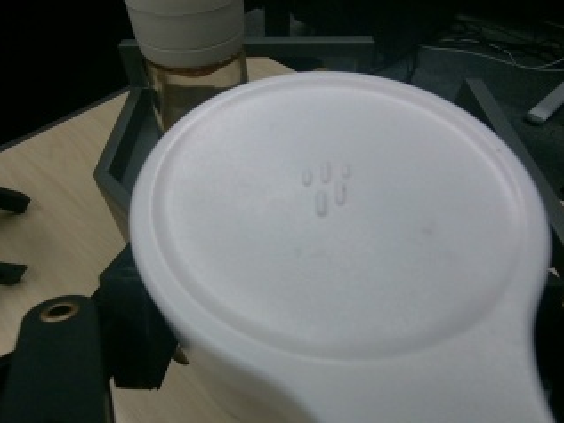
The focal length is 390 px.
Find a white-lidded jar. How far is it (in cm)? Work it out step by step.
Position in the image: (335, 237)
Endpoints: (132, 247), (548, 247)
Size in the image = 548 - 132 = 416 px
Physical size ≈ 7.7 cm
Distance from the camera = focal length · physical size / size in the image = 390 · 7.7 / 416 = 7.2 cm
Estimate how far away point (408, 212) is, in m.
0.076
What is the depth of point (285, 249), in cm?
7.3
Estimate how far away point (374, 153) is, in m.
0.085
